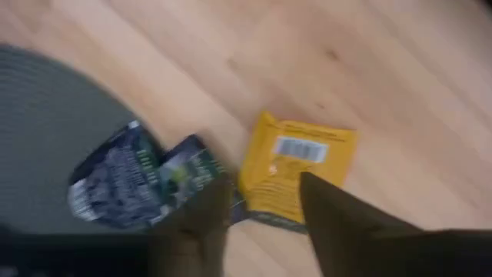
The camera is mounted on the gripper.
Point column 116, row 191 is 1.9 centimeters above the work surface.
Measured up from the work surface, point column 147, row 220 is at 1.8 centimeters.
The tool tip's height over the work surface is 5.4 centimeters.
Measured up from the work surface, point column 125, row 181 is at 1.8 centimeters.
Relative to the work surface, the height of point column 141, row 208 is 2.0 centimeters.
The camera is 15.6 centimeters above the work surface.
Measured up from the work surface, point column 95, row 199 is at 2.1 centimeters.
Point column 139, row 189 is 1.8 centimeters above the work surface.
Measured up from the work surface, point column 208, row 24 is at 0.0 centimeters.
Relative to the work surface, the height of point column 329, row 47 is 0.0 centimeters.
